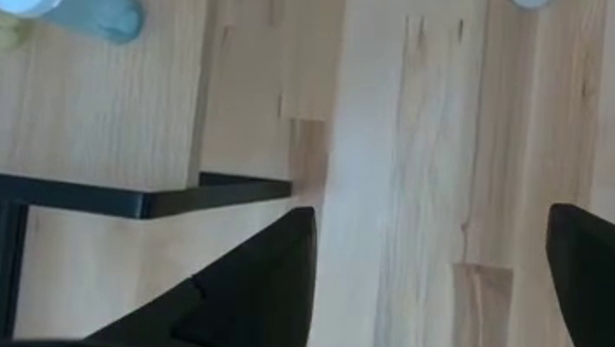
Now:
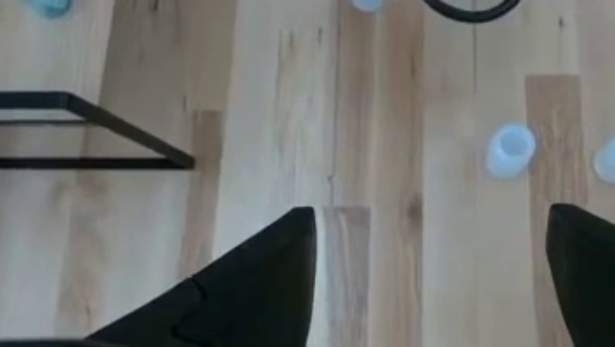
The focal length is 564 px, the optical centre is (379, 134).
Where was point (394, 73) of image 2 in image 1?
[558, 93]
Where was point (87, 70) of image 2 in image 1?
[169, 135]
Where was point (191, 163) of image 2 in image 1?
[287, 187]
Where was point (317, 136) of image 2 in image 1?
[450, 168]
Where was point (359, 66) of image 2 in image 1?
[512, 78]
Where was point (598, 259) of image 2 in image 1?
on the gripper
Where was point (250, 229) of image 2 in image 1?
[359, 279]
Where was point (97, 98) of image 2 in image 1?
[186, 173]
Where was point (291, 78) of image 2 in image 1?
[420, 87]
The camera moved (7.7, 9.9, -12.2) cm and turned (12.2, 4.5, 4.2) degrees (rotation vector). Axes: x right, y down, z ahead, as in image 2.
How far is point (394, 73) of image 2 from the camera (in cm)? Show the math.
In image 1: (558, 93)
Lens distortion: small
Corrected for the turn = (558, 93) rotated by (-12.2, -4.5, -4.2) degrees = (512, 202)
Shift in y = 202 - 73 = 129 px
Pixels from centre = 202 - 134 = 68 px
Depth = (focal length * move down - pixels from centre * move ahead) / shift = (564 * 9.9 - 68 * (-12.2)) / 129 = (5583.6 - (-829.6)) / 129 = 6413.2 / 129 = 49.7 cm
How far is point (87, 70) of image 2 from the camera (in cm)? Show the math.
In image 1: (169, 135)
Lens distortion: small
Corrected for the turn = (169, 135) rotated by (-12.2, -4.5, -4.2) degrees = (116, 277)
Shift in y = 277 - 70 = 207 px
Pixels from centre = 277 - 134 = 143 px
Depth = (focal length * move down - pixels from centre * move ahead) / shift = (564 * 9.9 - 143 * (-12.2)) / 207 = (5583.6 - (-1744.6)) / 207 = 7328.2 / 207 = 35.4 cm
